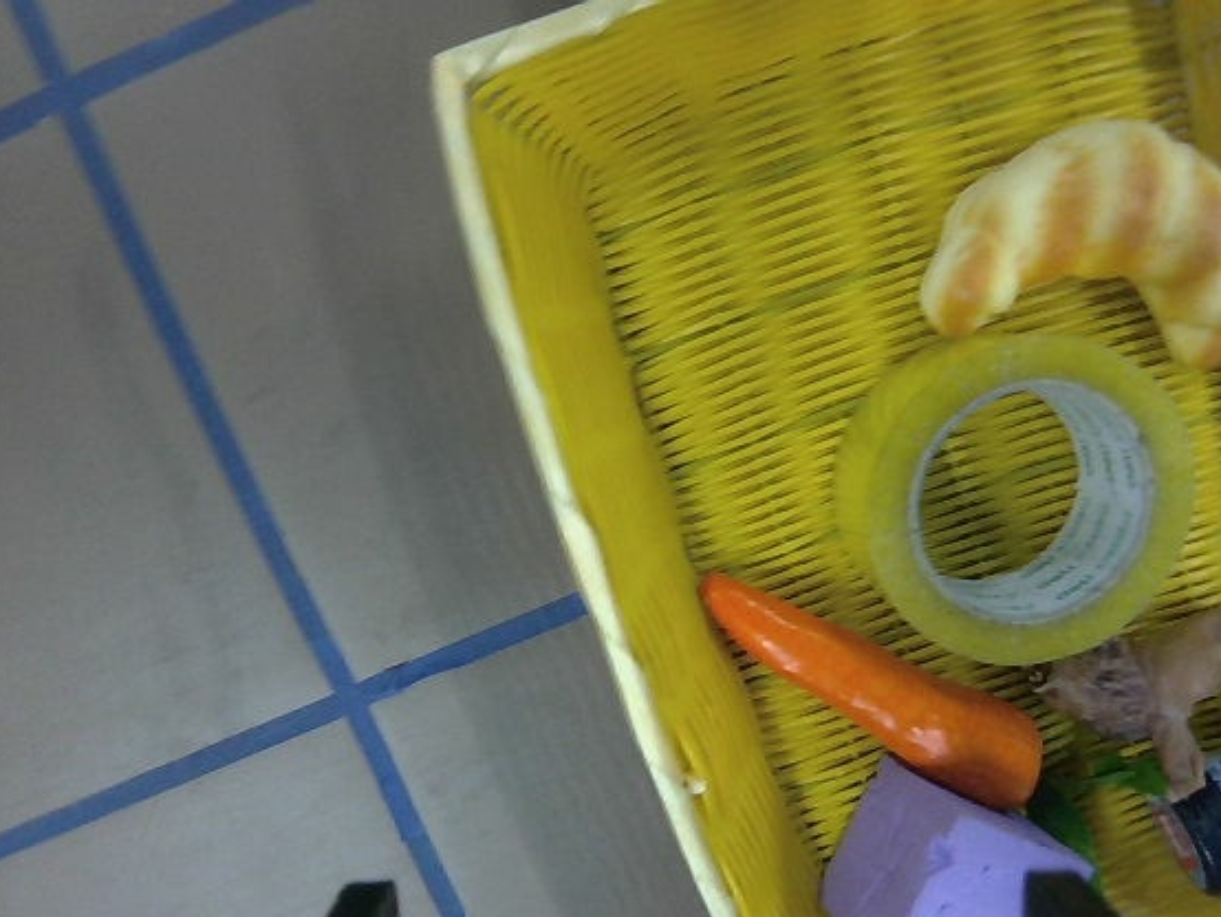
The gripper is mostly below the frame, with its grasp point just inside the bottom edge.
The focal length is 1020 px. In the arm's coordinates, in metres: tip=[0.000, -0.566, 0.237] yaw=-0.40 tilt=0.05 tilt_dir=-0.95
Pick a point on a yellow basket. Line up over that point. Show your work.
Yellow basket: pixel (704, 188)
Where the gripper would land: (648, 642)
Offset right in the image ≈ 0.025 m
Offset up in the image ≈ 0.152 m
Image right, in the arm's axes = (cos(yaw), sin(yaw)) = (cos(-0.40), sin(-0.40)) = (0.921, -0.389)
Image up, in the arm's axes = (-sin(yaw), cos(yaw)) = (0.389, 0.921)
Move = offset right × image right + offset up × image up = 0.025 × (0.921, -0.389) + 0.152 × (0.389, 0.921) = (0.082, 0.130) m
New position = tip + move = (0.000, -0.566) + (0.082, 0.130) = (0.082, -0.436) m
Distance to move = √(0.082² + 0.130²) = 0.154 m
Lined up before moving (within 0.02 m)? 0.154 ≥ 0.02, so no
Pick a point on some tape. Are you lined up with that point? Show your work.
Tape: pixel (1043, 611)
Where the gripper would land: (648, 642)
Offset right in the image ≈ 0.135 m
Offset up in the image ≈ 0.004 m
Image right, in the arm's axes = (cos(yaw), sin(yaw)) = (cos(-0.40), sin(-0.40)) = (0.921, -0.389)
Image up, in the arm's axes = (-sin(yaw), cos(yaw)) = (0.389, 0.921)
Move = offset right × image right + offset up × image up = 0.135 × (0.921, -0.389) + 0.004 × (0.389, 0.921) = (0.126, -0.049) m
New position = tip + move = (0.000, -0.566) + (0.126, -0.049) = (0.126, -0.615) m
Distance to move = √(0.126² + (-0.049)²) = 0.135 m
Lined up (within 0.02 m)? 0.135 ≥ 0.02, so no
